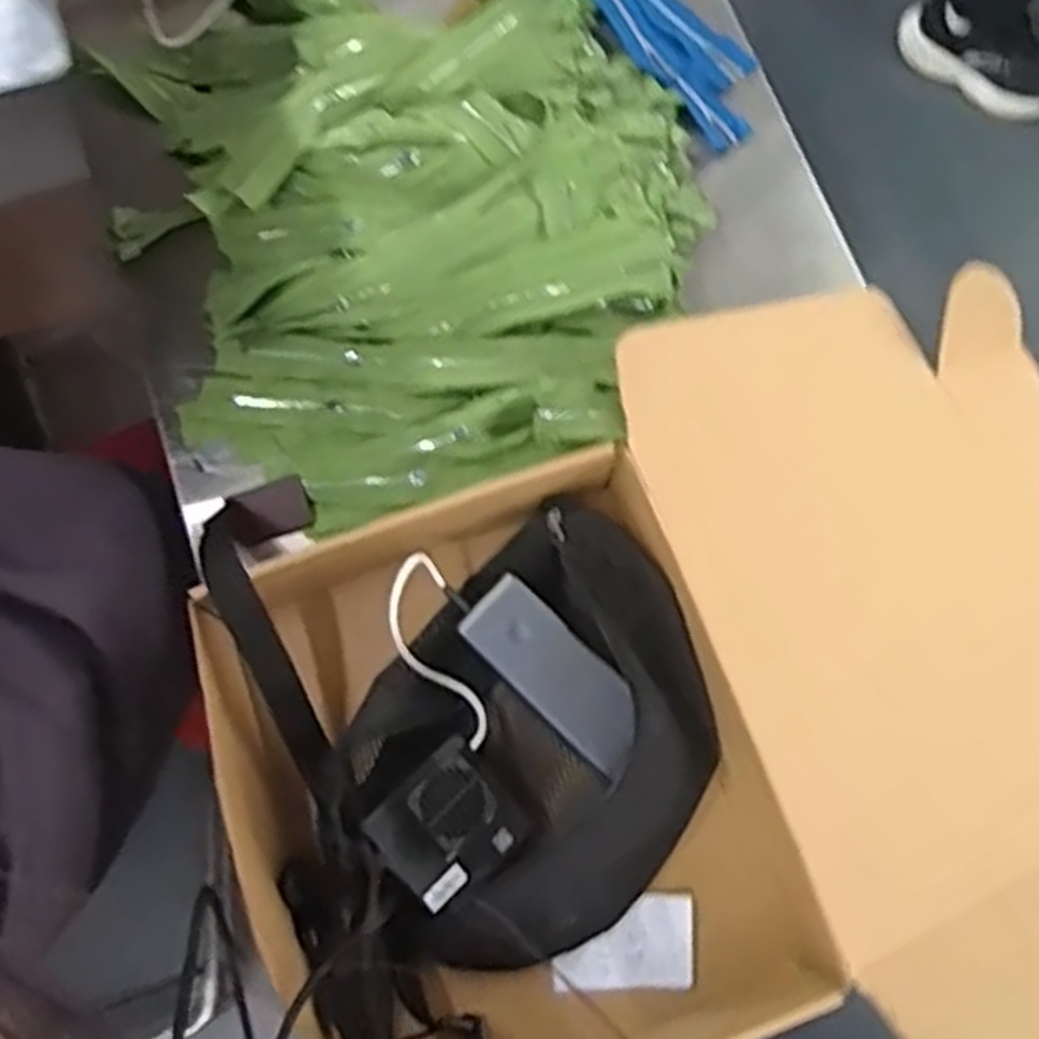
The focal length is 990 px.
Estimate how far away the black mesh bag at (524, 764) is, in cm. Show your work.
Edge pixels: (689, 633), (405, 920)
Actual span ~ 23.5 cm
Apparent span = sqrt((689 - 405)**2 + (920 - 633)**2) = 404 px
Depth = focal length * actual span / apparent span = 990 * 23.5 / 404 = 57.6 cm
